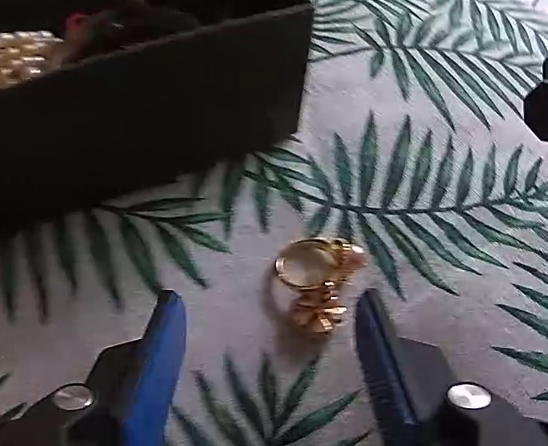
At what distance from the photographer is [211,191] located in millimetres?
167

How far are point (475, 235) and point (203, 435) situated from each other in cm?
11.1

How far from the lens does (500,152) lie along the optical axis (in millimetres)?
189

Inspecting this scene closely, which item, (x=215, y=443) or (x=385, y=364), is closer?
(x=385, y=364)

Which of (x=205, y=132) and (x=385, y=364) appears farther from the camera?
(x=205, y=132)

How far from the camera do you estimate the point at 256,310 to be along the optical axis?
14.3 centimetres

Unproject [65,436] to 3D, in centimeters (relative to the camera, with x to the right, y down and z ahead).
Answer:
(-3.2, 3.4, 6.7)

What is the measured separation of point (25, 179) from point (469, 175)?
0.16m

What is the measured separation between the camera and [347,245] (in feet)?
0.48

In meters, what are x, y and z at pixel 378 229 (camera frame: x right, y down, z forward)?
(0.035, 0.003, 0.163)

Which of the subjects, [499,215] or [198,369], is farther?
[499,215]

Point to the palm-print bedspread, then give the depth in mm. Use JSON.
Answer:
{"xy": [434, 131], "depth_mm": 193}

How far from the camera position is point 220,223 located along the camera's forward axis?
16.0cm

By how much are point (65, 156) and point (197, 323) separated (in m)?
0.06

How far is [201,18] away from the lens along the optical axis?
0.622ft

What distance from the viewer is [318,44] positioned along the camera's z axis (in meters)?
0.22

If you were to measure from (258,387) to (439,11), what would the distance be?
0.23 metres

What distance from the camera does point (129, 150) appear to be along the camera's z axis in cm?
14.7
